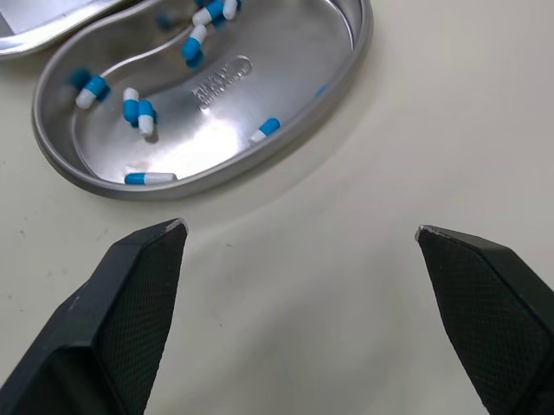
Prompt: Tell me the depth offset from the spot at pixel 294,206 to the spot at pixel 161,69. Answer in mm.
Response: About 32 millimeters further away.

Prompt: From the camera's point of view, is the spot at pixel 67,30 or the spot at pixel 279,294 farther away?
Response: the spot at pixel 67,30

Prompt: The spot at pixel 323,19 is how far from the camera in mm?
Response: About 190 millimeters from the camera.

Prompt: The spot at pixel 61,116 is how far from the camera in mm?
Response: Close to 167 millimeters.

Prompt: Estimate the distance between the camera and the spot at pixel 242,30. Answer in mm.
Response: 192 millimeters from the camera.

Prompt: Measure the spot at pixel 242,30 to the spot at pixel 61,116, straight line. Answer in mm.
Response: Approximately 108 millimeters.

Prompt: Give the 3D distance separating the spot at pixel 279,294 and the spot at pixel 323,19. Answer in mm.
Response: I get 154 millimeters.

